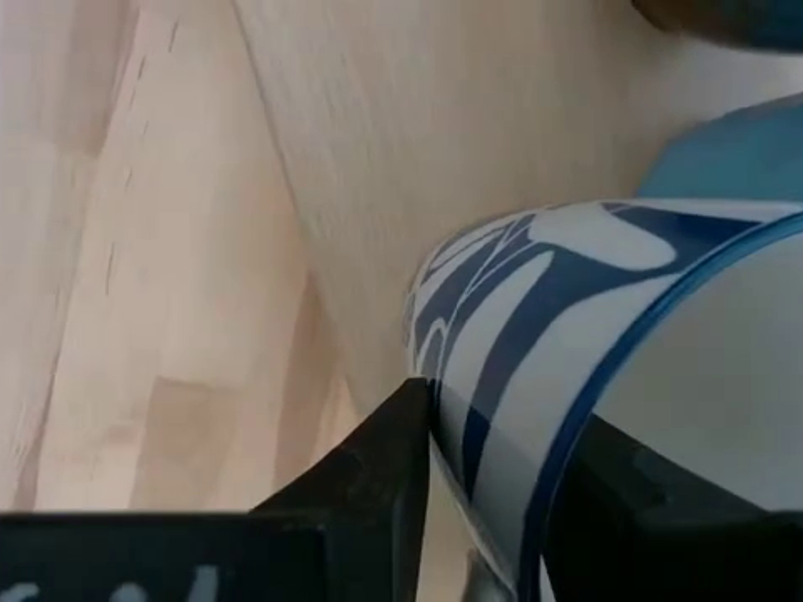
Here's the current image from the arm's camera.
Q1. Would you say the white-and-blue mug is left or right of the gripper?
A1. right

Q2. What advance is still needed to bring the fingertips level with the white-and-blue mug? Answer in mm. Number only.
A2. 20

